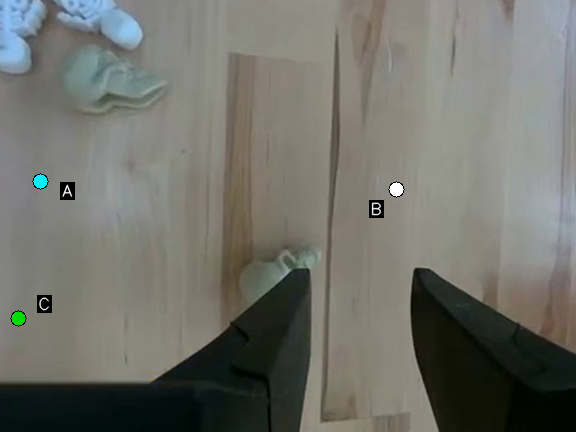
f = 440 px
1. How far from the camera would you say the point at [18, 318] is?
About 16.6 centimetres.
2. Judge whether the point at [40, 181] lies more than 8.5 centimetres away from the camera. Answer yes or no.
Yes.
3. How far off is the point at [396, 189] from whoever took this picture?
About 19.1 centimetres.
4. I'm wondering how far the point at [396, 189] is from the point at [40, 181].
About 13.9 centimetres.
